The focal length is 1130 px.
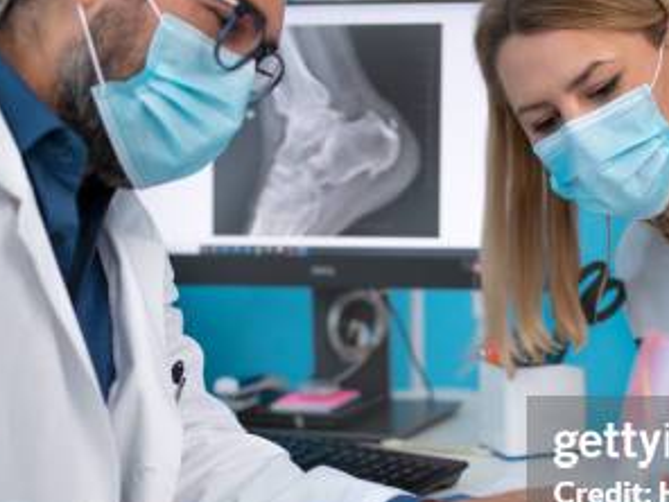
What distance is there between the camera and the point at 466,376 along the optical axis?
7.41 ft

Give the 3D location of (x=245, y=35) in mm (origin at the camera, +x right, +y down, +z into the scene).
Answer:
(-90, -219, 1173)

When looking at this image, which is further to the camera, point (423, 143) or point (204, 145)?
point (423, 143)

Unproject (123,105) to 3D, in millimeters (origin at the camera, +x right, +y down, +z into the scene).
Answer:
(-207, -143, 1138)

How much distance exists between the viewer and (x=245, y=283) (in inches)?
73.0

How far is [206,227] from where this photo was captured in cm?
188

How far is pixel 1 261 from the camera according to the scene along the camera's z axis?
0.97 m

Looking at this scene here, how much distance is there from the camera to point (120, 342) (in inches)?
46.0

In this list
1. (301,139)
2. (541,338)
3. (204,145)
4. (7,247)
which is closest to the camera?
(7,247)

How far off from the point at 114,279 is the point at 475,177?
2.42 feet

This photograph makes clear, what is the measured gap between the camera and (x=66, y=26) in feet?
3.71

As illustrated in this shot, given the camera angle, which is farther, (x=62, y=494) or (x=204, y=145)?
(x=204, y=145)

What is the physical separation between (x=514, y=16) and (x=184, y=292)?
106cm

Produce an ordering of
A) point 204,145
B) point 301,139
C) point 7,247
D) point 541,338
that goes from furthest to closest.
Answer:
point 301,139 → point 541,338 → point 204,145 → point 7,247

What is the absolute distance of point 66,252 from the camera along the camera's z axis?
1.14 meters

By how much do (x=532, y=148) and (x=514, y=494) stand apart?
2.09ft

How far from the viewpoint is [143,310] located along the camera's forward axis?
1.17m

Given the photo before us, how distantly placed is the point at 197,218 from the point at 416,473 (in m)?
0.68

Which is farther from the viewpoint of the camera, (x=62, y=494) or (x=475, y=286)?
(x=475, y=286)

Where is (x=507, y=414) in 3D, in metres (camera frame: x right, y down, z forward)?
(0.24, 0.23, 1.56)

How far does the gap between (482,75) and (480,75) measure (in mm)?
65

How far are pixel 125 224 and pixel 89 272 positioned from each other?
67 millimetres

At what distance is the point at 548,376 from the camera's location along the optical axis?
156 centimetres
